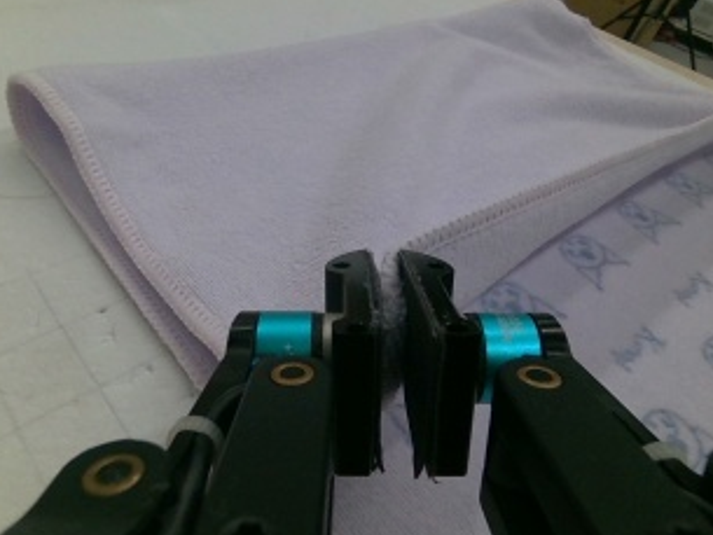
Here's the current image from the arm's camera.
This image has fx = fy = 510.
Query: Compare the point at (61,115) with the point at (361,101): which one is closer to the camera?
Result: The point at (61,115).
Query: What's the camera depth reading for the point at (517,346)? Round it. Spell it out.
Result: Eight centimetres.
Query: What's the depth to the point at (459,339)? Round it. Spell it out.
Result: Eight centimetres.
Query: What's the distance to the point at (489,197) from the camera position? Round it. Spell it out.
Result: Twenty-three centimetres.
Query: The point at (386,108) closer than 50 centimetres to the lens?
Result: Yes.
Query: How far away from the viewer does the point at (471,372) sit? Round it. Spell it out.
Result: Eight centimetres.
